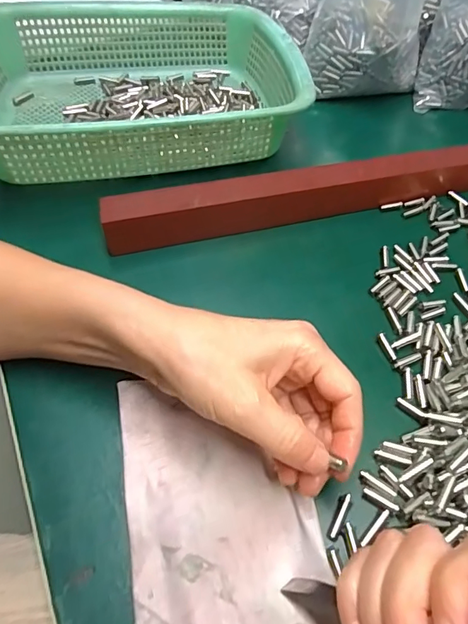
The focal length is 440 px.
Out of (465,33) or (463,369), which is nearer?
(463,369)

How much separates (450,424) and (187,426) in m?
0.15

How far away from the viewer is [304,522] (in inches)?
9.77

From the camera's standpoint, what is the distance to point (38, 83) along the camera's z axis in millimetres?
466

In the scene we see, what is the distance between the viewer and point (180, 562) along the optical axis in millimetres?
243

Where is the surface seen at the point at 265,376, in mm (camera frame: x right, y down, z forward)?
(17, 29, 227)

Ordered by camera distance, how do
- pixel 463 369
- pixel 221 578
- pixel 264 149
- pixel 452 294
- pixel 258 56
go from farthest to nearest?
1. pixel 258 56
2. pixel 264 149
3. pixel 452 294
4. pixel 463 369
5. pixel 221 578

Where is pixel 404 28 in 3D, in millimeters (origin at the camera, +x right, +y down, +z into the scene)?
(180, -301, 402)

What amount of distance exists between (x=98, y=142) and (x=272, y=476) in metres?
0.26

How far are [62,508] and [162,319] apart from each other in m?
0.11

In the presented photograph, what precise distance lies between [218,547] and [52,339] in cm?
13.5

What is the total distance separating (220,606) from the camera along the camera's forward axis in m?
0.24

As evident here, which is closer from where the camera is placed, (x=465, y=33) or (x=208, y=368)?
(x=208, y=368)

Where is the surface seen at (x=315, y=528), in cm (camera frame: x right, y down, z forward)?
(4.4, 10.4, 24.6)

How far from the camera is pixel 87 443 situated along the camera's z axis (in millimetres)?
281

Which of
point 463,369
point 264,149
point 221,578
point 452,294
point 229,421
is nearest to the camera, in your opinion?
point 229,421

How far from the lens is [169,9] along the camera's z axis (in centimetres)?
44.0

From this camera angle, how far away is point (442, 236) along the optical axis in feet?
1.15

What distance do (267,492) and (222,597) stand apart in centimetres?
4.6

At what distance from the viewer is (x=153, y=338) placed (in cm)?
22.9

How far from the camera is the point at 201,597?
0.777 feet

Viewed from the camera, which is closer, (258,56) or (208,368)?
(208,368)

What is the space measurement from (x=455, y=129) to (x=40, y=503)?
0.51 meters
